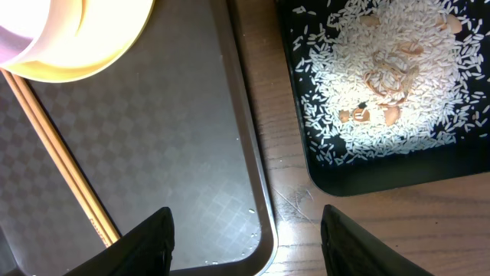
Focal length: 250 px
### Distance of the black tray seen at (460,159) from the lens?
The camera is separated from the black tray seen at (460,159) by 18.8 cm.

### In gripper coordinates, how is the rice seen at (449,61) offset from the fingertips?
The arm brings its fingertips to the rice seen at (449,61) by translating the gripper 16.0 cm right, 4.5 cm up and 12.7 cm forward.

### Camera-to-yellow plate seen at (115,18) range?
Along the camera's viewing axis, the yellow plate is 20.8 cm out.

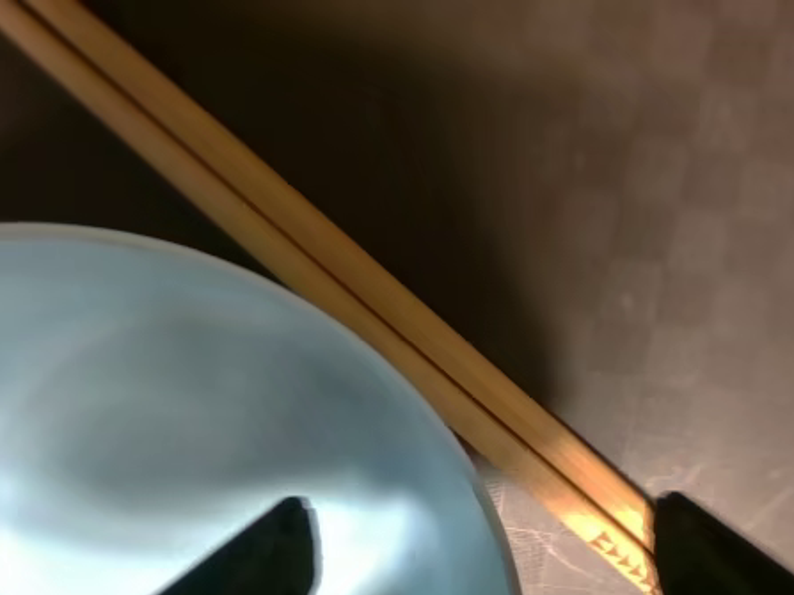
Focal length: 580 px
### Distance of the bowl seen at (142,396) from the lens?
The camera is separated from the bowl by 11.0 cm.

